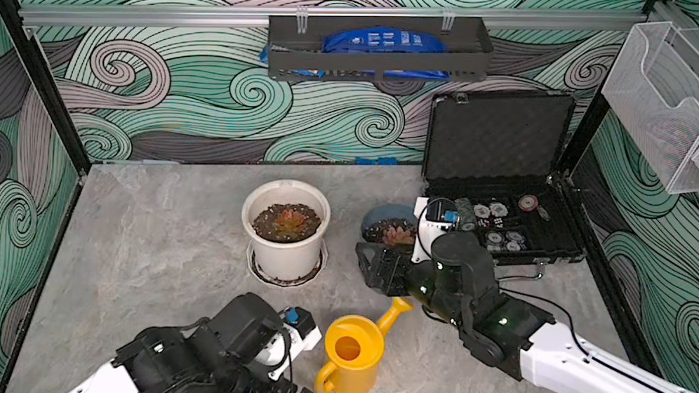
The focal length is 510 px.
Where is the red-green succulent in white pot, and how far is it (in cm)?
(281, 222), 97.9 cm
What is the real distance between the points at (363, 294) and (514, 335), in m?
0.457
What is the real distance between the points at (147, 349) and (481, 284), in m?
0.373
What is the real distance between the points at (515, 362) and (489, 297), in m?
0.078
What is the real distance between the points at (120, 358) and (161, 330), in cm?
5.2
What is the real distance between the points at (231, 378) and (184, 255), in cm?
53.7
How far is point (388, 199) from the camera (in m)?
1.170
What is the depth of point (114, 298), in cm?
100.1
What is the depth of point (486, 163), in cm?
113.3
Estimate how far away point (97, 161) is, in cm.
126.0
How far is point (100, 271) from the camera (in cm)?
103.6
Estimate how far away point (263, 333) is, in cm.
55.5
